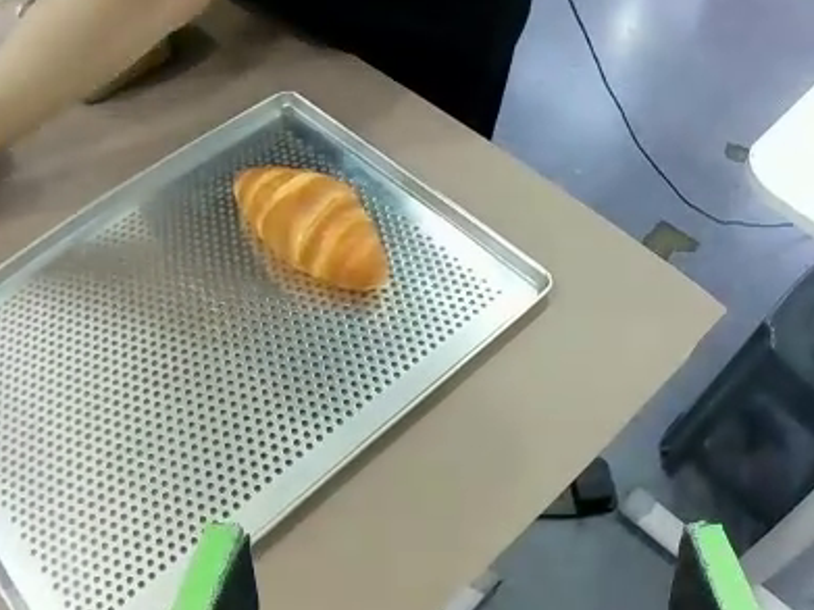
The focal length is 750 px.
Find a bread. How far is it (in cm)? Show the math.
Pixel: (304, 215)
Edge pixels: (293, 264), (335, 180)
Size in pixels = √((335 − 293)² + (264 − 180)²) = 94 px
Real size ≈ 6.6 cm
Distance = focal length × real size / size in pixels = 750 × 6.6 / 94 = 52.7 cm
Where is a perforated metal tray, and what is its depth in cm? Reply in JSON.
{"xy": [138, 386], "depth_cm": 46.4}
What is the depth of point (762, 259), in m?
1.770
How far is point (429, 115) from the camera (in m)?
0.631
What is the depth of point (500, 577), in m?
1.270
